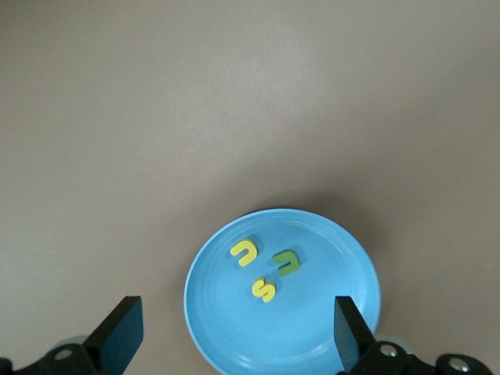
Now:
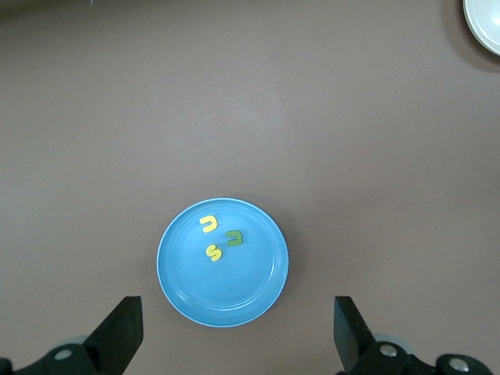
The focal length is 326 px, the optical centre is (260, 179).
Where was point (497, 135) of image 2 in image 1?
out of view
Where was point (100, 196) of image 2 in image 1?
[85, 254]
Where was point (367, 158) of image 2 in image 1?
[458, 85]
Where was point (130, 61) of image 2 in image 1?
[57, 49]
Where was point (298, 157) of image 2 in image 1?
[348, 116]
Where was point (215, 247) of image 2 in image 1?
[263, 283]
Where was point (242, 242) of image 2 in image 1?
[299, 264]
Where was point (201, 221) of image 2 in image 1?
[233, 251]
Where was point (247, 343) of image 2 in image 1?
out of view
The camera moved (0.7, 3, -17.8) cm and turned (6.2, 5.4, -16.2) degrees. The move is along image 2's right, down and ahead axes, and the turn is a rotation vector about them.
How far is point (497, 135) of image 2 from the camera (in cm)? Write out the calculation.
Same point in image 1: out of view, so can't triangulate
Estimated depth ≈ 53.2 cm
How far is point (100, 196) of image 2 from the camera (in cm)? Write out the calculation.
Same point in image 1: (85, 254)
Lens distortion: small
With the camera's turn undone = (85, 254) rotated by (-6.2, -5.4, 16.2) degrees = (18, 236)
Disparity in x = 18 - 100 = -82 px
Pixels from centre = 18 - 260 = -242 px
Depth = (focal length × move right - pixels from centre × move ahead) / disparity = (326 × 0.7 - (-242) × (-17.8)) / (-82) = (228.2 - 4307.6) / (-82) = -4079.4 / (-82) = 49.7 cm
